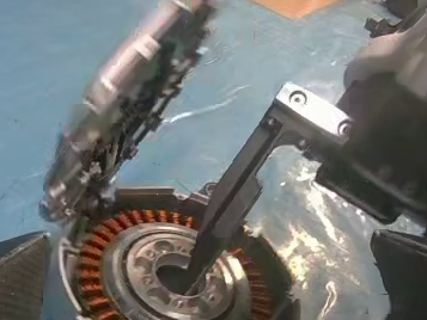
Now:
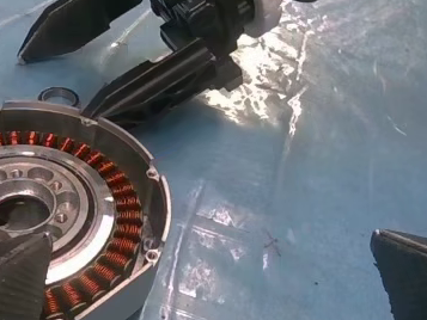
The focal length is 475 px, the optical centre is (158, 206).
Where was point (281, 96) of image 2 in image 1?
hidden
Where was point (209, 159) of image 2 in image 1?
[322, 296]
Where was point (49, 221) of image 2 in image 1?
[201, 296]
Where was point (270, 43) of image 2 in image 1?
hidden
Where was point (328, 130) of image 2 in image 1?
out of view
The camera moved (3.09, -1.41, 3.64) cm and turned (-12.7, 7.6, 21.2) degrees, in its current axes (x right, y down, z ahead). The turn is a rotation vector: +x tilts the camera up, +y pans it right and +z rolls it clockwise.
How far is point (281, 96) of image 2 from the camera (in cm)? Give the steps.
Same point in image 1: hidden, so can't triangulate
Depth ~ 27.4 cm
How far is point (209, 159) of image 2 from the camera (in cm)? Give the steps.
Same point in image 1: (322, 296)
Lens distortion: small
Corrected for the turn = (322, 296) rotated by (12.7, -7.6, -21.2) degrees = (256, 139)
Parallax in x = 256 - 209 = 47 px
Pixels from centre = 256 - 158 = 98 px
Depth = (focal length * move right - pixels from centre * move ahead) / parallax = (475 * 3.09 - 98 * 3.64) / 47 = (1467.75 - 356.72) / 47 = 1111.03 / 47 = 23.6 cm
